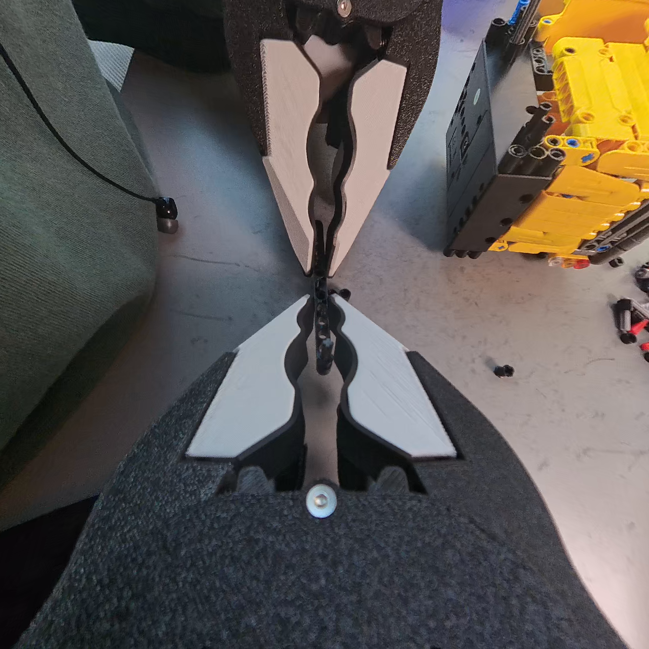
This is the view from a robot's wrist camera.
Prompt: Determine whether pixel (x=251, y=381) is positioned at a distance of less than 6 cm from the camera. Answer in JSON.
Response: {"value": false}

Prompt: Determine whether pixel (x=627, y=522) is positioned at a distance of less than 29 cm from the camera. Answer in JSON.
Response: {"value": true}

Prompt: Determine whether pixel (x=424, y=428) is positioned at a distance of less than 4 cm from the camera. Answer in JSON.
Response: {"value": false}

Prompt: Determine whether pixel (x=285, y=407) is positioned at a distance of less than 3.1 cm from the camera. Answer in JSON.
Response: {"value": false}

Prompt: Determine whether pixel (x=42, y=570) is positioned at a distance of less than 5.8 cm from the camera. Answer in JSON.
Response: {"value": false}

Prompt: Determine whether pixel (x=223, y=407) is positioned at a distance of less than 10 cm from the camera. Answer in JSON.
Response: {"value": true}

